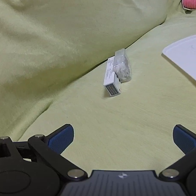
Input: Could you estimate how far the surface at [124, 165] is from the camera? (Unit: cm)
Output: Roughly 22 centimeters from the viewpoint.
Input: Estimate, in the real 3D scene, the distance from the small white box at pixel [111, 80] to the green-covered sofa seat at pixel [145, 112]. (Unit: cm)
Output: Best guess: 11 centimeters.
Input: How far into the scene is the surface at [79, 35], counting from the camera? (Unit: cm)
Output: Roughly 49 centimeters.
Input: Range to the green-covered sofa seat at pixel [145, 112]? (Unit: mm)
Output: The camera is 300 millimeters from the green-covered sofa seat at pixel [145, 112].
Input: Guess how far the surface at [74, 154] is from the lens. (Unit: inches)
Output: Approximately 11 inches.
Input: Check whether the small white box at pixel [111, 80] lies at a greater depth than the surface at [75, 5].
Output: No.
